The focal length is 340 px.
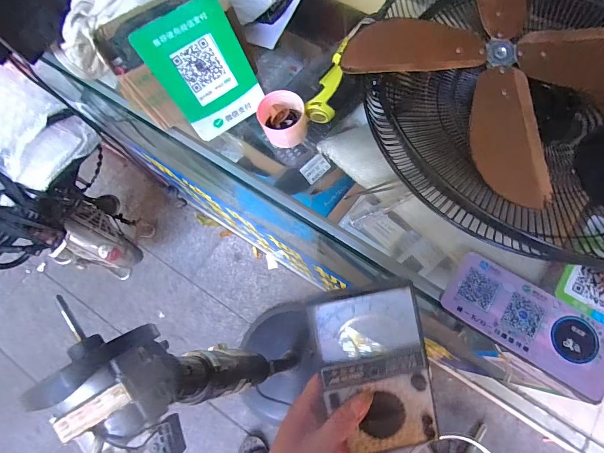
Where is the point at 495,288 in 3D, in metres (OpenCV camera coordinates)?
(0.240, 0.077, 0.403)

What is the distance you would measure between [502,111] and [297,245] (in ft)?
3.582

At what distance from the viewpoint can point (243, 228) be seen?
1505 mm

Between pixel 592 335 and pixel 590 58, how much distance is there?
383 mm

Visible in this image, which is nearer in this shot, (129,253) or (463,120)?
(463,120)

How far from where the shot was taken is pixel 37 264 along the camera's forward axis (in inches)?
61.32

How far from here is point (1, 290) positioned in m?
1.473

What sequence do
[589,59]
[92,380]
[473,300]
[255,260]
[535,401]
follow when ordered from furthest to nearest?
[255,260]
[535,401]
[589,59]
[473,300]
[92,380]

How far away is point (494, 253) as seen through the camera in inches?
17.74

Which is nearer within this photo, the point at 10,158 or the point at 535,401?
the point at 10,158

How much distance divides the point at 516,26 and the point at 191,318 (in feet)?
4.570

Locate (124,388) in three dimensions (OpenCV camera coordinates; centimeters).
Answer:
(-15.8, 14.7, 33.2)

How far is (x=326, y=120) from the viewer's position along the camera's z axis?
489 millimetres

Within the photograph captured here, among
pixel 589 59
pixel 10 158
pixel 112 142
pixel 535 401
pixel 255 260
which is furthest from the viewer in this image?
pixel 255 260

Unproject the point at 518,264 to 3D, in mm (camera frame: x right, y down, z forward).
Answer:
(296, 52, 440)

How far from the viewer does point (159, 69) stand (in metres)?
0.453

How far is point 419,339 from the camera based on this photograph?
1.067 ft

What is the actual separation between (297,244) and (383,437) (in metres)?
1.145

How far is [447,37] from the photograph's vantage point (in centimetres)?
46.3

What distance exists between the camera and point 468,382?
4.006 ft

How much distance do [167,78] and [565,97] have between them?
54.1 cm

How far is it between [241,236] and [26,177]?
0.758 meters

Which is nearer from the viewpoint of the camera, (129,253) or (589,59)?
(589,59)
